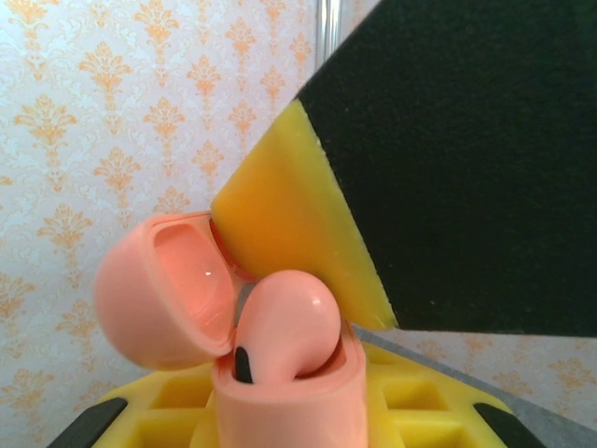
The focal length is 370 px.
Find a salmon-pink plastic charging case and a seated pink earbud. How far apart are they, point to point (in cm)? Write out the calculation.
Salmon-pink plastic charging case: pixel (169, 287), depth: about 5.1 cm
Seated pink earbud: pixel (286, 338), depth: about 5.3 cm
Offset in the image plane: about 1.8 cm
Depth offset = 5.3 - 5.1 = 0.2 cm
Distance = sqrt(offset in the image plane^2 + depth offset^2) = sqrt(1.8^2 + 0.2^2) = 1.8 cm
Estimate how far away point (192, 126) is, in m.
0.538
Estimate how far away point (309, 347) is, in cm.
5.3
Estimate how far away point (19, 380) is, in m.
0.429
